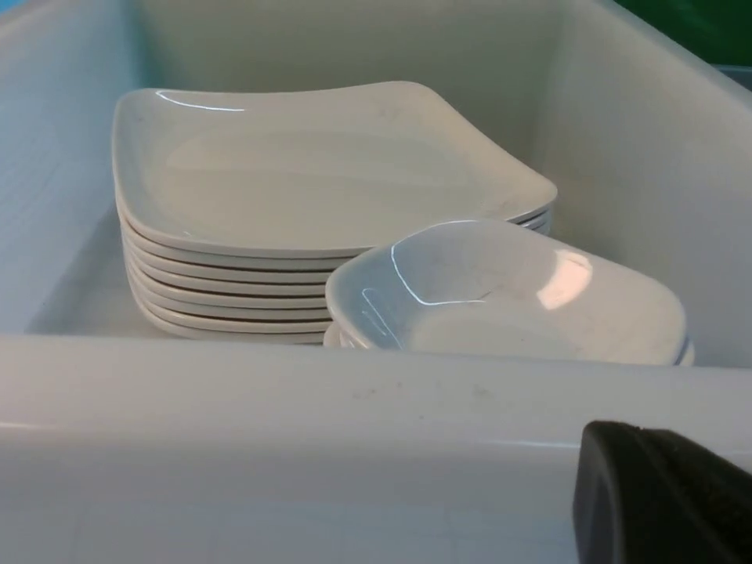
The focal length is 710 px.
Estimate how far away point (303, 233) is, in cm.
38.6
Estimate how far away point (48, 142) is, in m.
0.417
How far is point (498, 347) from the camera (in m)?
0.289
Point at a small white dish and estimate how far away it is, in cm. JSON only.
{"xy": [482, 288], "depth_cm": 31.8}
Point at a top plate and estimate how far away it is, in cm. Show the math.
Position in the image: (297, 175)
Edge pixels: (115, 177), (524, 165)
Apparent size = sqrt((524 - 115)^2 + (177 - 165)^2) = 409 px
Actual size ≈ 24.4 cm
Depth = focal length * actual size / apparent size = 710 * 24.4 / 409 = 42.4 cm
